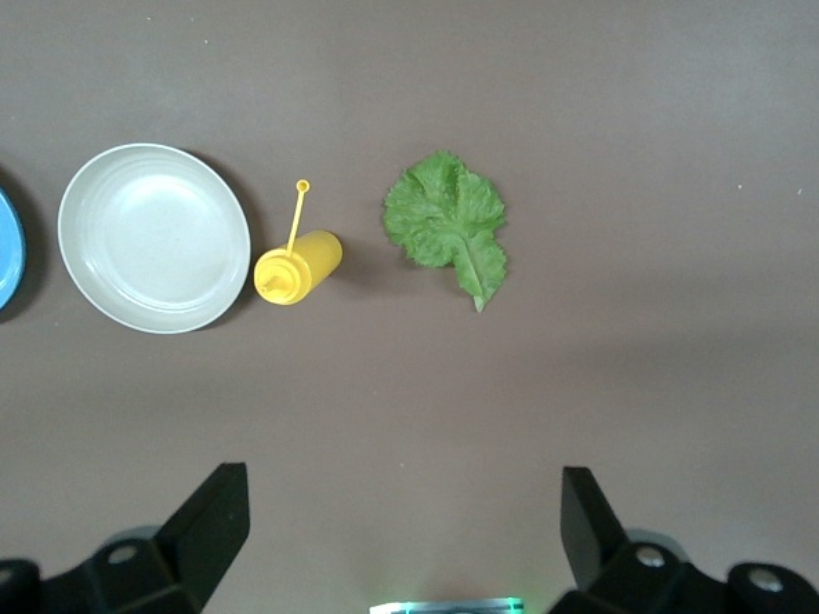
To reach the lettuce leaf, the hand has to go right.
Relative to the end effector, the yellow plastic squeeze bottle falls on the left.
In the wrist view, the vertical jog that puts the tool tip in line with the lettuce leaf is 8.7 centimeters up.
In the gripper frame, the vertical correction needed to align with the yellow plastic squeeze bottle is 4.1 centimeters up.
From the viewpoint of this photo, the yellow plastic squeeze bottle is 42.8 centimeters away.
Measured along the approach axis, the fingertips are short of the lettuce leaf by 40.5 centimeters.
